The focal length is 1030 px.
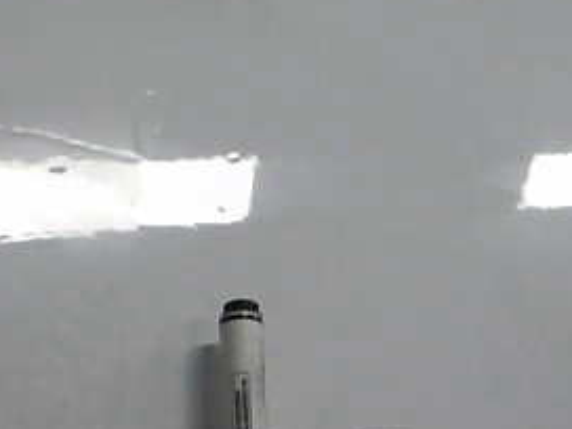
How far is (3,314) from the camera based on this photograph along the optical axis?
34.9cm

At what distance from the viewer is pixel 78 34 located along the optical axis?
0.419 meters

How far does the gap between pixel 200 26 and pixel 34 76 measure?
0.086 meters

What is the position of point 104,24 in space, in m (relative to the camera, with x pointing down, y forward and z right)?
(-0.078, 0.428, -0.075)

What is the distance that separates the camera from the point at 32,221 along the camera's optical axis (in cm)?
37.0

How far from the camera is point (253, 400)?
1.188ft

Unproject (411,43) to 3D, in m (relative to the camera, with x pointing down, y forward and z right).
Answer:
(-0.085, 0.517, 0.062)

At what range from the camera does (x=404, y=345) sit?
426mm

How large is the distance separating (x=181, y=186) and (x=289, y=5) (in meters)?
0.124

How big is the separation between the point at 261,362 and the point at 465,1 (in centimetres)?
26.5

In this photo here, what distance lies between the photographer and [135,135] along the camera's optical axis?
0.410 meters

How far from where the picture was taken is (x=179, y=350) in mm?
375

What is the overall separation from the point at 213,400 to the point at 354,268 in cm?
9.3

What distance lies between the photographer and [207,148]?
425 millimetres

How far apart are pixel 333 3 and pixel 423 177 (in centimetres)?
9.7

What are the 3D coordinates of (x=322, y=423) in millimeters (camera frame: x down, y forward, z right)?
(79, 390, 14)

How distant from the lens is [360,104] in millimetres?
480

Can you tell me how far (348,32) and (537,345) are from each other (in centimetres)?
17.1
